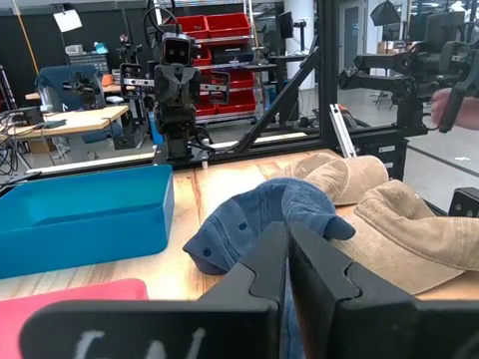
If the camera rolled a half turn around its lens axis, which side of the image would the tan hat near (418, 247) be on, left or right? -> left
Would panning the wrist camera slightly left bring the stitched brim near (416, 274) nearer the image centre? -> no
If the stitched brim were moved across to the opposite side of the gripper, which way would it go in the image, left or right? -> left
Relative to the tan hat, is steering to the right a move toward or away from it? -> toward
